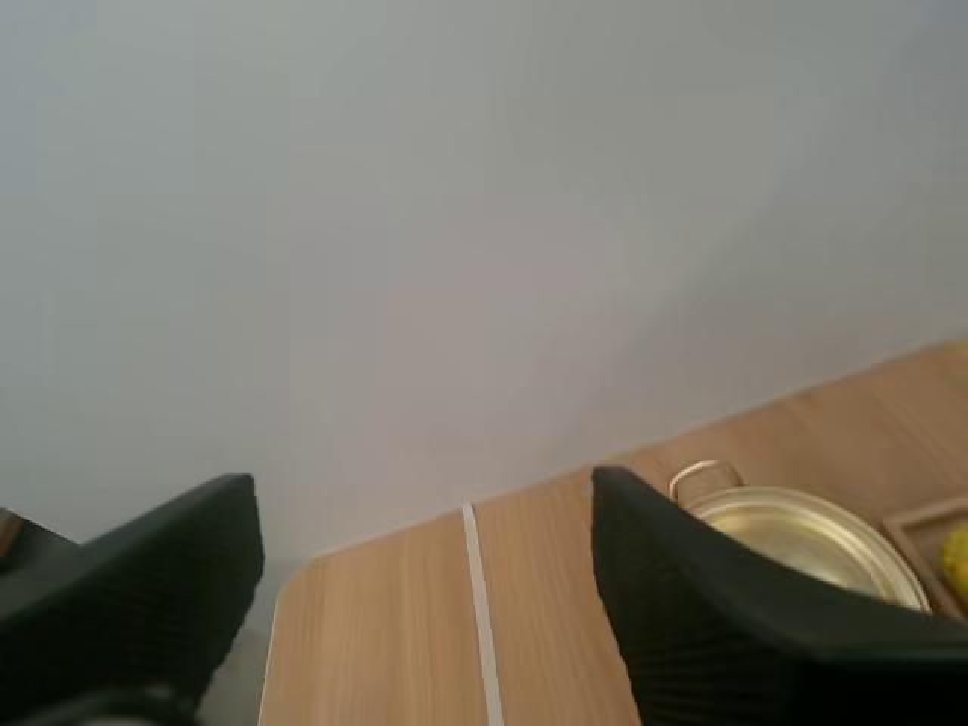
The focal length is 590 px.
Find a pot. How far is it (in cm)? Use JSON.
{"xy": [794, 528], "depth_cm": 39.4}
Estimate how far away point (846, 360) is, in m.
0.521
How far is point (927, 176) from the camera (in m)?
0.403
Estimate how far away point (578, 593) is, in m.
0.489
